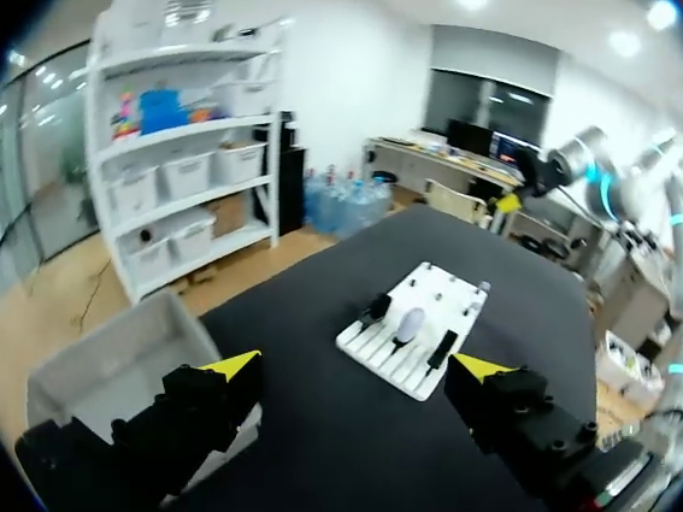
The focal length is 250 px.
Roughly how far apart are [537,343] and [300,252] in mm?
1718

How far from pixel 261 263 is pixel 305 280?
1.393 m

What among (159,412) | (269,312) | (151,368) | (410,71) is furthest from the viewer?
(410,71)

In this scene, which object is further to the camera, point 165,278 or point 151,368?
point 165,278

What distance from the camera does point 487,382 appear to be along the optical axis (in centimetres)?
6.2

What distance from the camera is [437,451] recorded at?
218 millimetres

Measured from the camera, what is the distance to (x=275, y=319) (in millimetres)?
388

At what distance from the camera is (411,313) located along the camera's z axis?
0.331 metres

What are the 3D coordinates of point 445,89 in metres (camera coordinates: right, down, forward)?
(1.260, -2.097, 2.481)

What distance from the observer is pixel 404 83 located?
2.617 meters

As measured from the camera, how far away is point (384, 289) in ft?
1.545

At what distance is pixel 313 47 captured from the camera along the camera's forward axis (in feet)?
5.412

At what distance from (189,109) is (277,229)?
3.666ft

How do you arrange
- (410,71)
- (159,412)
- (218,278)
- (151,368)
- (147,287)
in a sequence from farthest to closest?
(410,71) > (218,278) > (147,287) > (151,368) > (159,412)

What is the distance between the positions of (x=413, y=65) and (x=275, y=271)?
3024 millimetres

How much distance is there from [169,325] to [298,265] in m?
0.282

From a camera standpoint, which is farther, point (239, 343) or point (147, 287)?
point (147, 287)

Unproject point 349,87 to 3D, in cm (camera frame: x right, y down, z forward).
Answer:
(6.4, -169.9, 214.7)

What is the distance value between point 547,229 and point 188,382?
9.354ft

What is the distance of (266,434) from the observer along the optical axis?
23.1 cm

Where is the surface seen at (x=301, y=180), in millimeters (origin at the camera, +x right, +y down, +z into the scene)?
(-320, -605, 1948)

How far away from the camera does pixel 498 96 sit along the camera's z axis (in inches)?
82.18

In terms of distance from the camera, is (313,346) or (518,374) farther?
(313,346)
